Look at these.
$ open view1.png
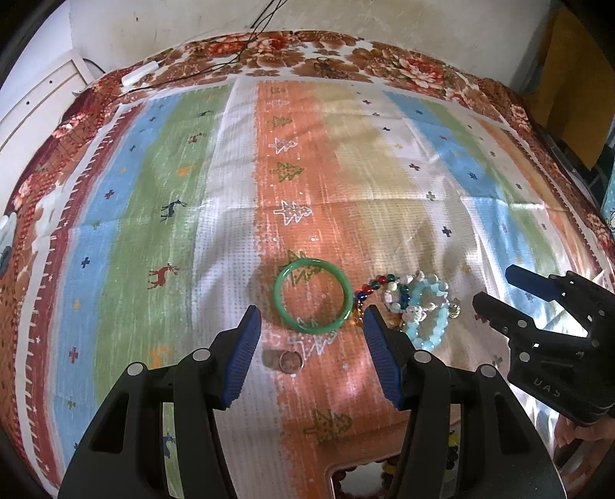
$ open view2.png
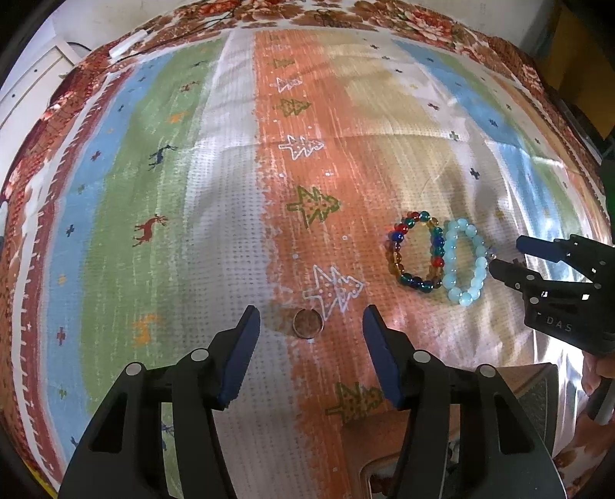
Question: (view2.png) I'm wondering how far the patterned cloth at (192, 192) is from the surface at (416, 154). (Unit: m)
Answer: The distance is about 0.217 meters.

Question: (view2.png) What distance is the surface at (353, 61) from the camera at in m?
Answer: It's about 0.284 meters away.

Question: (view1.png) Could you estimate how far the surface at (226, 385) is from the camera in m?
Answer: Roughly 0.062 meters from the viewpoint.

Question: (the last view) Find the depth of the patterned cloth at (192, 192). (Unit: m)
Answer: Somewhere near 0.177 meters.

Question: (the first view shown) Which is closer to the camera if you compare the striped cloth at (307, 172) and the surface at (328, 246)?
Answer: The surface at (328, 246) is closer to the camera.

